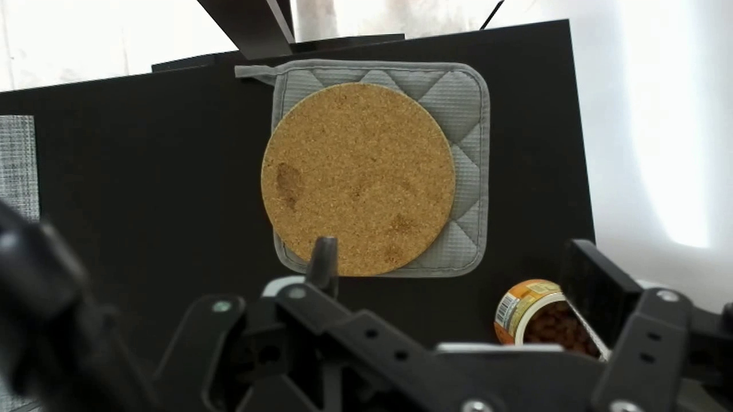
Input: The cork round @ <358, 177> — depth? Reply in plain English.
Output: The camera sees the cork round @ <358, 177> at a depth of 388 mm.
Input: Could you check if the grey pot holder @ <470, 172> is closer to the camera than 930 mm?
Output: yep
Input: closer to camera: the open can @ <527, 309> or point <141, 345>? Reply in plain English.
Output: Of point <141, 345> and the open can @ <527, 309>, the one nearer the lens is the open can @ <527, 309>.
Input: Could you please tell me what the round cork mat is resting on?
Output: It is on a grey quilted pot holder.
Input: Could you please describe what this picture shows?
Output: A black table is seen from above with a round cork mat, a grey quilted pot holder and an open orange-labelled container on it, with black gripper parts in the foreground.
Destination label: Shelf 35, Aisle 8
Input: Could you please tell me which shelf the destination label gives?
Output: Shelf 35
